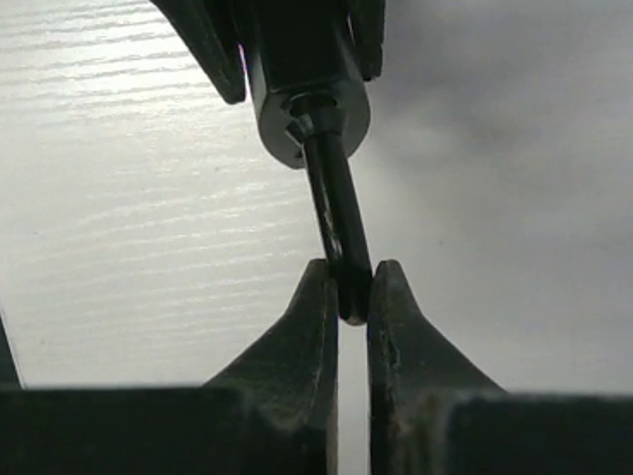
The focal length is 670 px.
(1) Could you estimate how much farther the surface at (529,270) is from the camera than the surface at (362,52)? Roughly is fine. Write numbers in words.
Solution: Two inches
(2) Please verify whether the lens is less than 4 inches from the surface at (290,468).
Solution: Yep
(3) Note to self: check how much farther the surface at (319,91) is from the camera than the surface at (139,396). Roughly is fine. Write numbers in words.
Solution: Four inches
